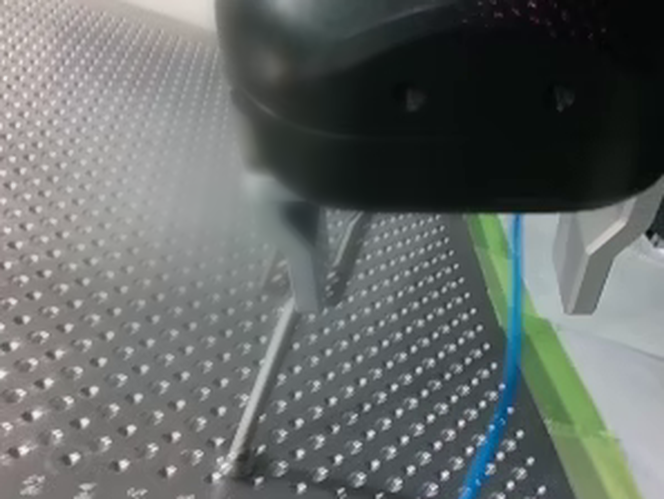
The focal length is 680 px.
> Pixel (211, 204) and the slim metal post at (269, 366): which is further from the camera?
pixel (211, 204)
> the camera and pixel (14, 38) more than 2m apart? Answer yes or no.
no
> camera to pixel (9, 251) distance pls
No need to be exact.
0.40m
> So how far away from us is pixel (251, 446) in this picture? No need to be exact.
0.33m
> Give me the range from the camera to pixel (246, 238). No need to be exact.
0.49m
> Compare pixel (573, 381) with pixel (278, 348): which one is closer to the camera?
pixel (278, 348)
